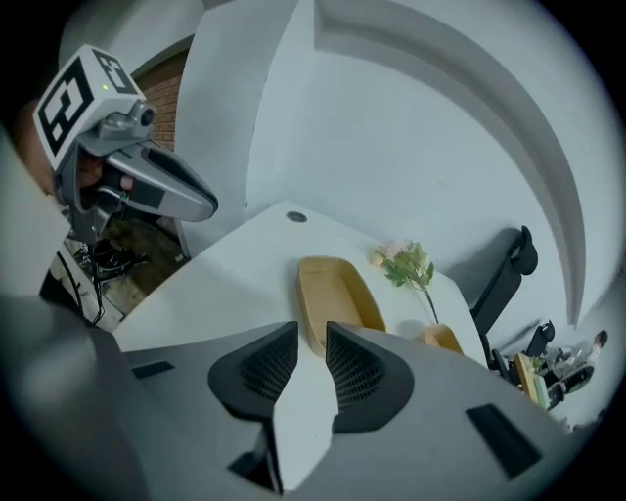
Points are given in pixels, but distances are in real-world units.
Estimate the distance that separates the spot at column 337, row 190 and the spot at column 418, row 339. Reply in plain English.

The actual distance between the spot at column 337, row 190 and the spot at column 418, row 339 is close to 501 millimeters.

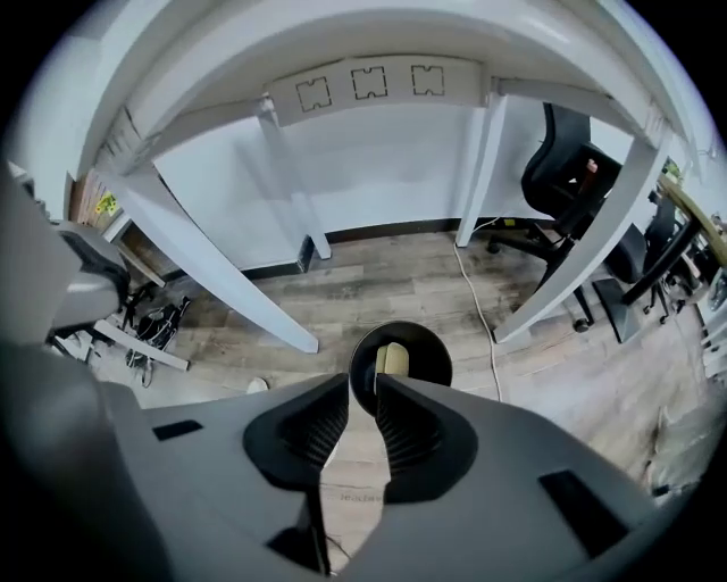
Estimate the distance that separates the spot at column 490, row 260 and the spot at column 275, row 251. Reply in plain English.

The actual distance between the spot at column 490, row 260 and the spot at column 275, row 251 is close to 1087 millimeters.

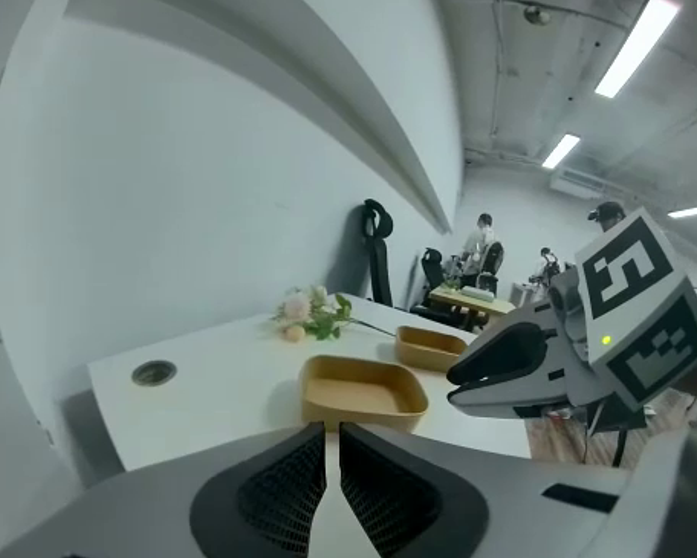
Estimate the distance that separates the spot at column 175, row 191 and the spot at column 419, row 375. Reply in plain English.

The actual distance between the spot at column 175, row 191 and the spot at column 419, row 375 is close to 593 millimeters.

